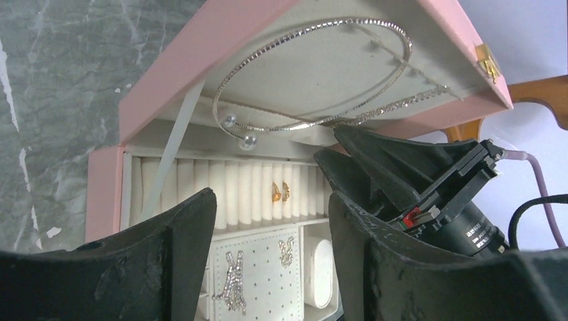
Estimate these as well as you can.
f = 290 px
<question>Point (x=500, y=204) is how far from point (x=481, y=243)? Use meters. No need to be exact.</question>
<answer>about 0.45 m</answer>
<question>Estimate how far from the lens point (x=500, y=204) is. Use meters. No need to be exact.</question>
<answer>about 0.56 m</answer>
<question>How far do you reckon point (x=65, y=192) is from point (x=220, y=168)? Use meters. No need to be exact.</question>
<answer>about 0.12 m</answer>
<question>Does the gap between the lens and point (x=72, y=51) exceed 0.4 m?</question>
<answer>no</answer>
